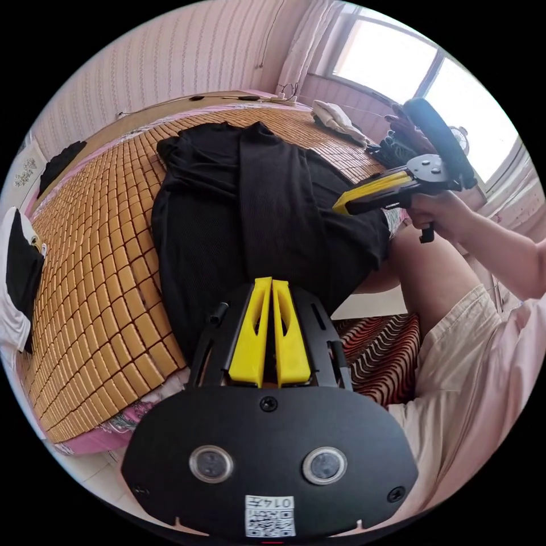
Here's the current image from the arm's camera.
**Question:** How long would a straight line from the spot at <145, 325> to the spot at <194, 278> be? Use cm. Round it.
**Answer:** 8 cm

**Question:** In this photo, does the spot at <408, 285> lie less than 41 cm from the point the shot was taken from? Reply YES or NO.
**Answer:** YES

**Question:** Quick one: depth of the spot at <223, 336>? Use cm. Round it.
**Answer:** 7 cm

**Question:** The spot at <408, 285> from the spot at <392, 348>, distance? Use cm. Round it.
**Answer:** 16 cm

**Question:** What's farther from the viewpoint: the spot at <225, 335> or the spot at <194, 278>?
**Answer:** the spot at <194, 278>

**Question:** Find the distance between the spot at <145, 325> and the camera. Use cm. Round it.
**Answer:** 14 cm

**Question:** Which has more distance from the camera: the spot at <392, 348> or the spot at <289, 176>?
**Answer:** the spot at <289, 176>

